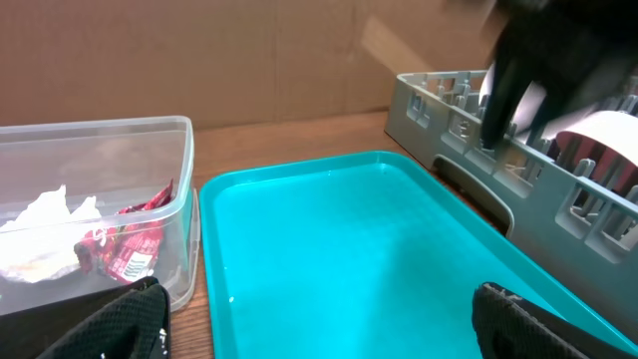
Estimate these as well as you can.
The spot at pixel column 170, row 247 is at a depth of 24.4 cm.
The spot at pixel column 52, row 233 is at a depth of 20.7 cm.
The spot at pixel column 298, row 275 is at a depth of 31.3 cm.
